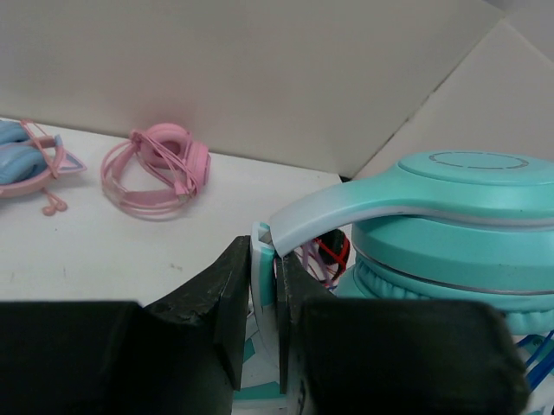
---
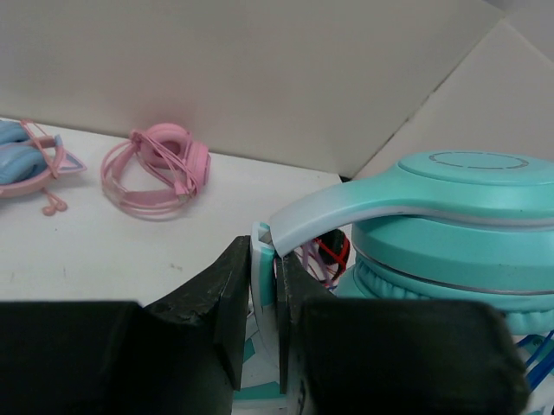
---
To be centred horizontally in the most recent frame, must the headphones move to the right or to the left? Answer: right
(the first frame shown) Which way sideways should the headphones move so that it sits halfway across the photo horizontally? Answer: right
